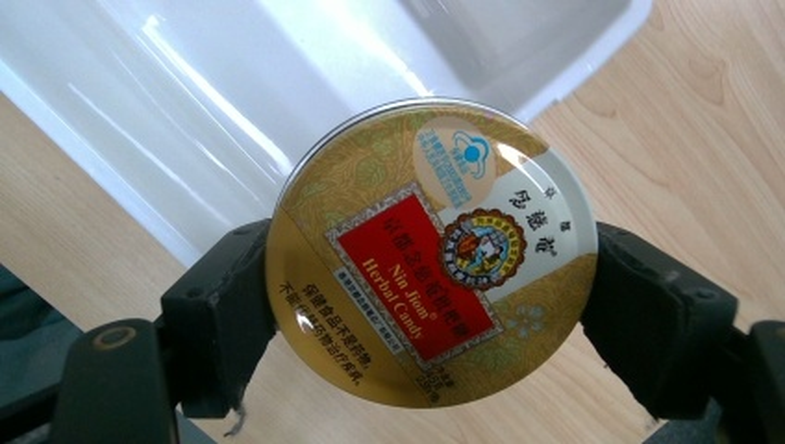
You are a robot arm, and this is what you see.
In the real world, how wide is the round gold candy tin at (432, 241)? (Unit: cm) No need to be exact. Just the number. 7
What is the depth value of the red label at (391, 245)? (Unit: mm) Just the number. 79
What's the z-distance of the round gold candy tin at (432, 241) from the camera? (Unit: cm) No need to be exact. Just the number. 8
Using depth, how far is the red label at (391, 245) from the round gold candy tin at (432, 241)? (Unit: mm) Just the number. 8
